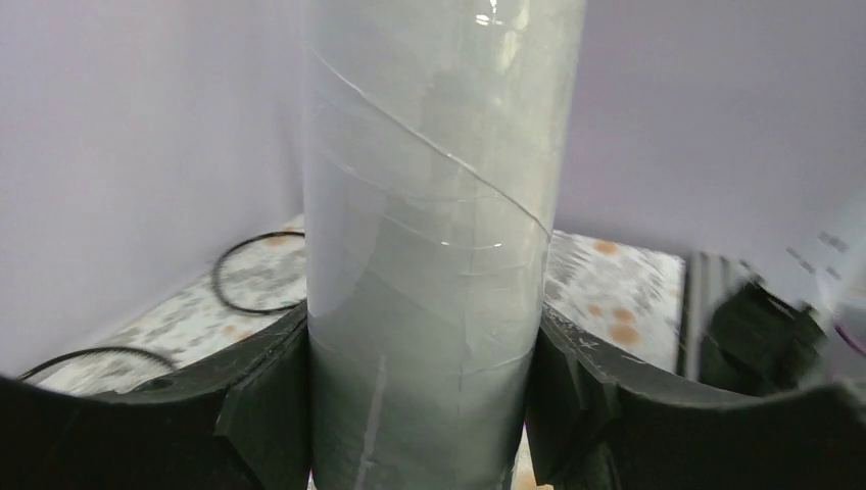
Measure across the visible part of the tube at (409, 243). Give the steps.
Physical span ≈ 5.3 cm
Edges: (308, 243), (548, 245)
Span in pixels = sqrt((548 - 308)^2 + (245 - 243)^2) = 240 px
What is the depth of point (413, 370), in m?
0.092
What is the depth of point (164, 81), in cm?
61.2
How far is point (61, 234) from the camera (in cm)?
54.8
